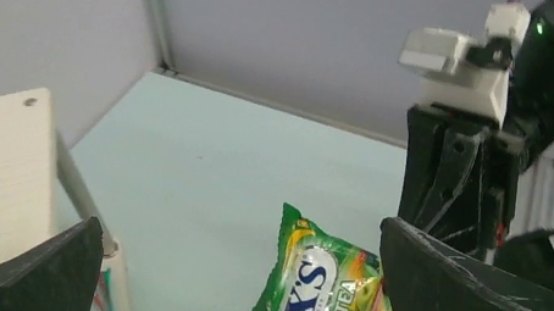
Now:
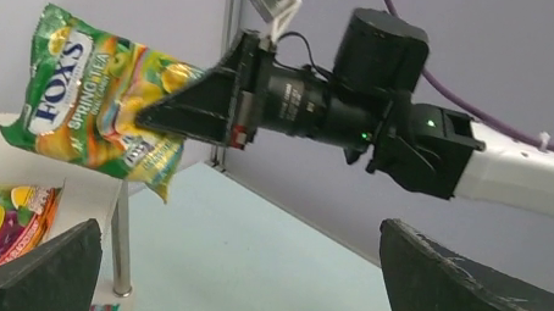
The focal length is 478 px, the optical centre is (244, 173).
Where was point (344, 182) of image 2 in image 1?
[307, 56]
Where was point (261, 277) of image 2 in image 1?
[247, 185]
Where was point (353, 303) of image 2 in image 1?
[346, 184]
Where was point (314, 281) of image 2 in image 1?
[301, 172]
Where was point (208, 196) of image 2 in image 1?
[166, 111]
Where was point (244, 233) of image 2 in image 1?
[216, 142]
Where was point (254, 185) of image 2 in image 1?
[212, 82]
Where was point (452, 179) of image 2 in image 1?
moved
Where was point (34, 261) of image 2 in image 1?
on the gripper
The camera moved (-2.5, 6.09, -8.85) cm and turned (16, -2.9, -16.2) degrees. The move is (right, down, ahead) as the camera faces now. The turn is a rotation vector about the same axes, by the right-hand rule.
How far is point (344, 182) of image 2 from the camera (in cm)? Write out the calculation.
Same point in image 1: (307, 56)
Lens distortion: small
Corrected for the turn = (307, 56) rotated by (-16, 2.9, 16.2) degrees = (341, 215)
Disparity in y = 215 - 182 = 33 px
Pixels from centre = 215 - 173 = 42 px
Depth = (focal length * move down - pixels from centre * move ahead) / disparity = (478 * 6.09 - 42 * (-8.85)) / 33 = (2911.02 - (-371.7)) / 33 = 3282.72 / 33 = 99.5 cm
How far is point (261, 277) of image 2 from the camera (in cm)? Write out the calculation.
Same point in image 1: (247, 185)
Lens distortion: small
Corrected for the turn = (247, 185) rotated by (-16, 2.9, 16.2) degrees = (249, 325)
Disparity in y = 325 - 277 = 48 px
Pixels from centre = 325 - 173 = 152 px
Depth = (focal length * move down - pixels from centre * move ahead) / disparity = (478 * 6.09 - 152 * (-8.85)) / 48 = (2911.02 - (-1345.2)) / 48 = 4256.22 / 48 = 88.7 cm
